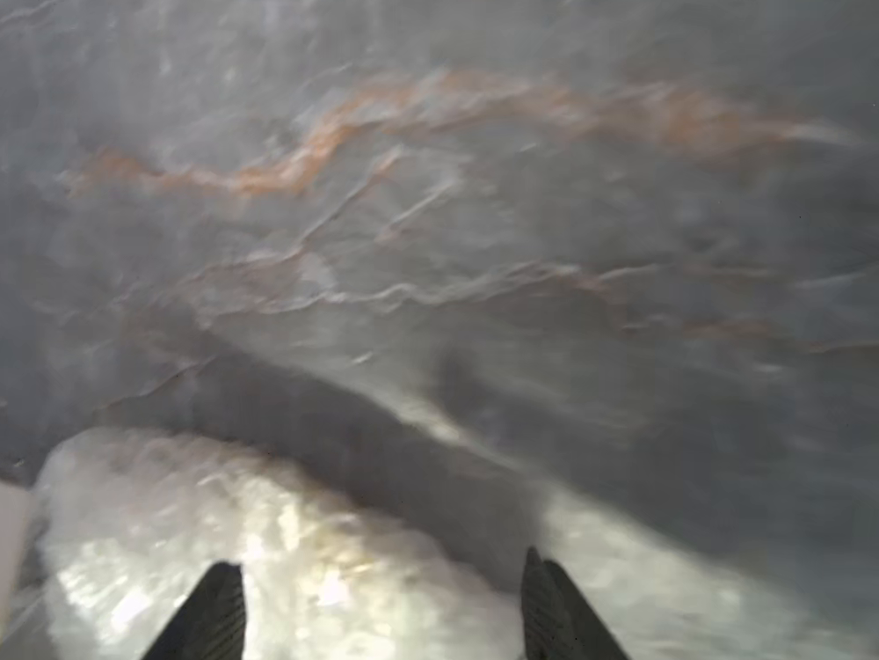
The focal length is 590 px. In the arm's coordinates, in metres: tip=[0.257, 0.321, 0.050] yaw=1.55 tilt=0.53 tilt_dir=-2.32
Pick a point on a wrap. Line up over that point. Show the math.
Wrap: at (382, 568)
Spot straight below the gripper: (443, 497)
Offset right in the image ≈ -0.010 m
Offset up in the image ≈ -0.012 m
Image right, in the arm's axes = (cos(yaw), sin(yaw)) = (cos(1.55), sin(1.55)) = (0.021, 1.000)
Image up, in the arm's axes = (-sin(yaw), cos(yaw)) = (-1.000, 0.021)
Move = offset right · image right + offset up · image up = -0.010 · (0.021, 1.000) + (-0.012) · (-1.000, 0.021) = (0.012, -0.010) m
New position = tip + move = (0.257, 0.321) + (0.012, -0.010) = (0.269, 0.311) m
Length of the move = √(0.012² + (-0.010)²) = 0.016 m
Lined up before moving (within 0.02 m)? 0.016 < 0.02, so yes
